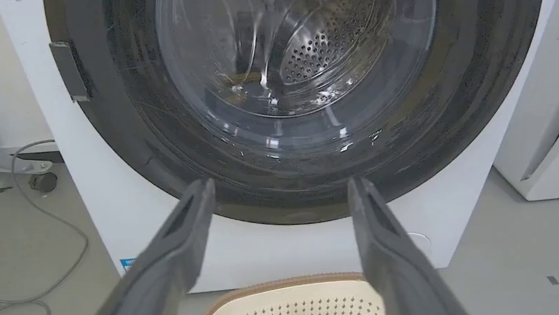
Tell me the distance from the viewpoint to pixel (406, 134).
1) 42.1 centimetres
2) 63.9 centimetres
1
If you measured from the camera, would pixel (280, 221) or pixel (78, 291) be closer?
1) pixel (280, 221)
2) pixel (78, 291)
1
What distance is pixel (424, 64) from the camera at?
1) 85.7 centimetres
2) 58.7 centimetres
3) 40.2 centimetres
3
Work out how far pixel (24, 172) is from the camera's viewpoint.
1) 95.7 centimetres
2) 54.6 centimetres
1
Find the distance between pixel (445, 105) and the camera.
1) 66.5 centimetres
2) 112.4 centimetres
3) 39.4 centimetres
3
